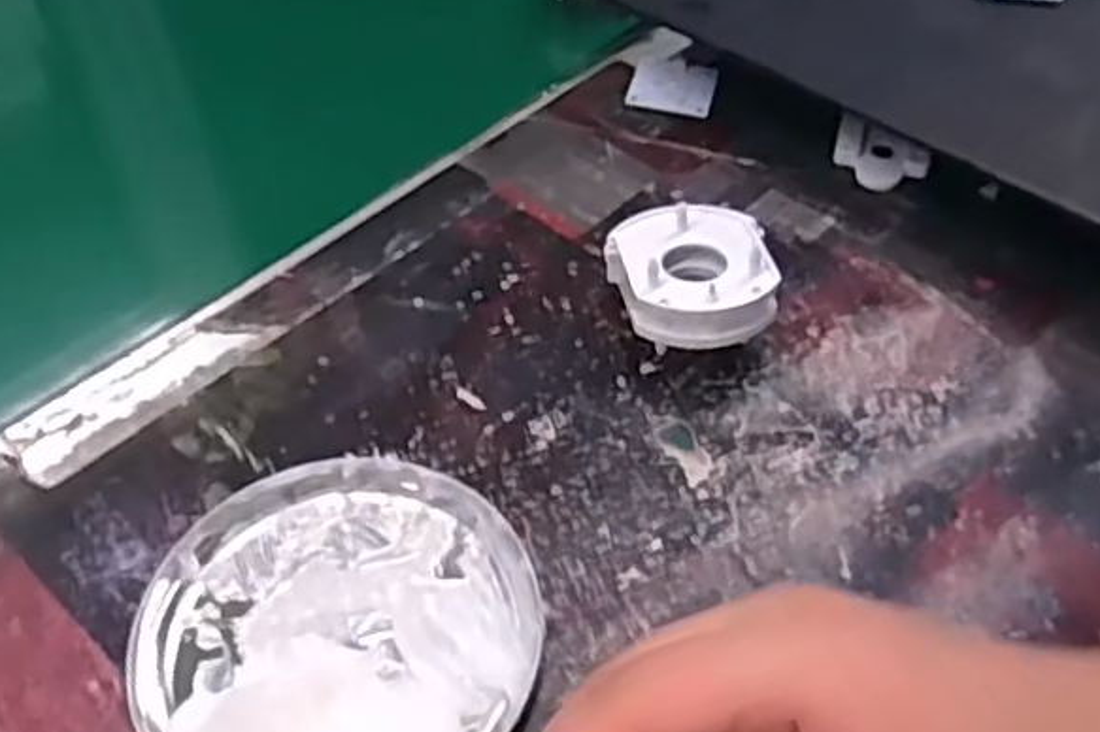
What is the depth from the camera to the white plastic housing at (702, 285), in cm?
44.0
